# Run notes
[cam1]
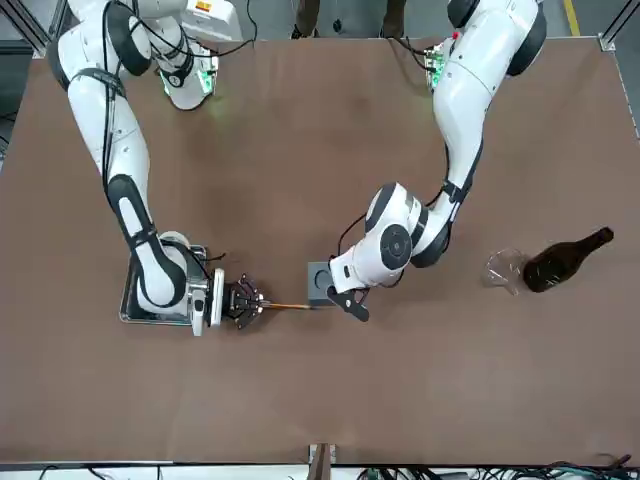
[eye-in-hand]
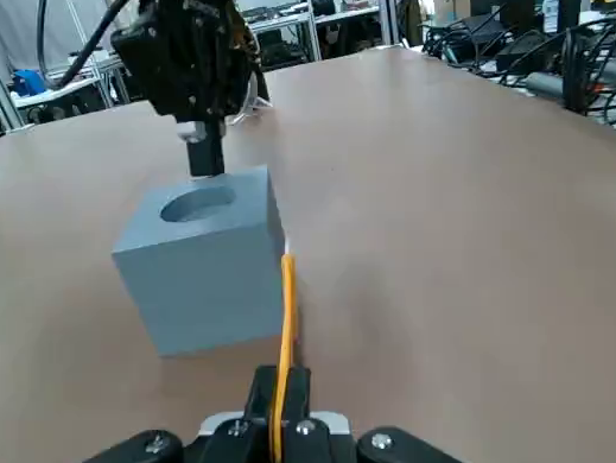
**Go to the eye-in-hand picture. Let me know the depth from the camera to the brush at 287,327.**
roughly 18.4 cm

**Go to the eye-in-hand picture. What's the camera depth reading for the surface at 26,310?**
roughly 38.2 cm

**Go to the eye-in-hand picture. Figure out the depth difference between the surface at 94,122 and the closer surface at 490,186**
roughly 78.1 cm

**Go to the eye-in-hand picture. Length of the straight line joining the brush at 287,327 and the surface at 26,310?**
roughly 30.3 cm

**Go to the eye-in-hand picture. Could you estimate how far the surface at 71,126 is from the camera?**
roughly 120.8 cm

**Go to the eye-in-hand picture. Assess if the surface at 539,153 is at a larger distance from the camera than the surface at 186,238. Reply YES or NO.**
YES

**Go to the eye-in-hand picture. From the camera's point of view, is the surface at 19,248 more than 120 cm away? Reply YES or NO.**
NO

